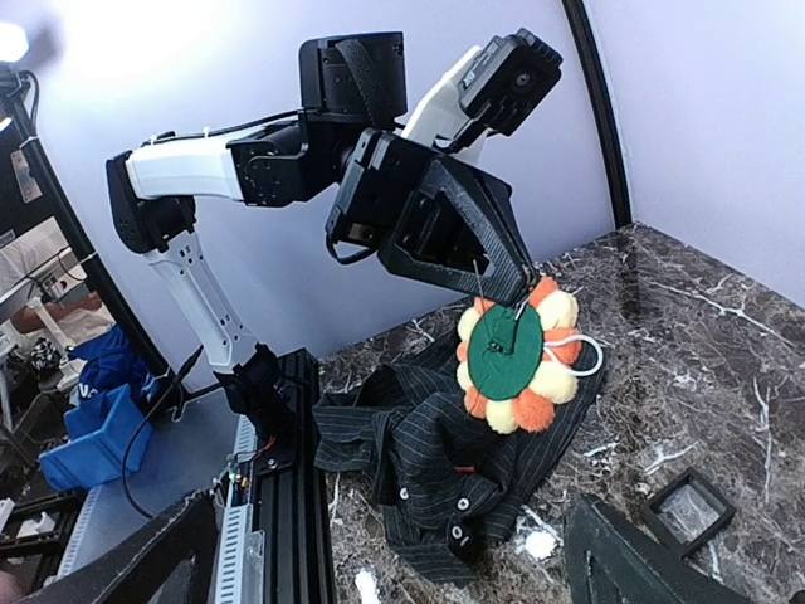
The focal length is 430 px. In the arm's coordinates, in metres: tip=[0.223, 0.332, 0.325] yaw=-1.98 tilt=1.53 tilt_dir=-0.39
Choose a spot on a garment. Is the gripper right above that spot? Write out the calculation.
Garment: pixel (450, 478)
Going straight down, the gripper lands: below the image
Gap right in the image ~ -0.023 m
Gap up in the image ~ 0.214 m
Image right, in the arm's axes = (cos(yaw), sin(yaw)) = (cos(-1.98), sin(-1.98)) = (-0.398, -0.917)
Image up, in the arm's axes = (-sin(yaw), cos(yaw)) = (0.917, -0.398)
Move = gap right * image right + gap up * image up = -0.023 * (-0.398, -0.917) + 0.214 * (0.917, -0.398) = (0.205, -0.064) m
Target = tip + move = (0.223, 0.332) + (0.205, -0.064) = (0.428, 0.268) m
Length of the move = sqrt(0.205**2 + (-0.064)**2) = 0.215 m
Lined up (within 0.02 m)? 0.215 >= 0.02, so no
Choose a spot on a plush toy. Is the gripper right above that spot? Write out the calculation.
Plush toy: pixel (518, 352)
Going straight down, the gripper lands: below the image
Gap right in the image ~ 0.045 m
Gap up in the image ~ 0.079 m
Image right, in the arm's axes = (cos(yaw), sin(yaw)) = (cos(-1.98), sin(-1.98)) = (-0.398, -0.917)
Image up, in the arm's axes = (-sin(yaw), cos(yaw)) = (0.917, -0.398)
Move = gap right * image right + gap up * image up = 0.045 * (-0.398, -0.917) + 0.079 * (0.917, -0.398) = (0.055, -0.073) m
Target = tip + move = (0.223, 0.332) + (0.055, -0.073) = (0.278, 0.259) m
Length of the move = sqrt(0.055**2 + (-0.073)**2) = 0.091 m
Lined up (within 0.02 m)? 0.091 >= 0.02, so no
